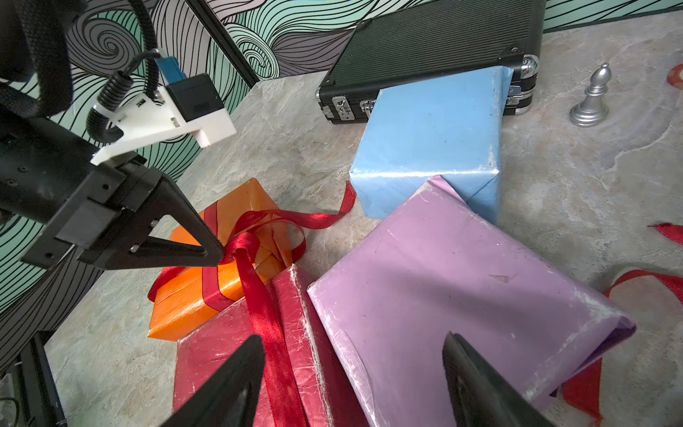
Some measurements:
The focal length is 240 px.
Q1. On which side of the silver pawn, right or left as the camera sees it, should a brace go so it doesn't tip when the gripper pushes it sideways?
A. left
B. right
A1. B. right

Q2. If the silver pawn slid a bit leftward in the camera's view, would the room between it and the gripper become smaller or larger?
A. larger
B. smaller
A2. B. smaller

Q3. To centre the red box at <207, 347> in the photo, should the red box at <207, 347> be slid right or left, as seen from the camera?
A. right
B. left
A3. A. right

Q4. If the camera pans left, does the red box at <207, 347> leave the frame earlier or later than whatever is at the centre right now?
A. earlier
B. later
A4. B. later

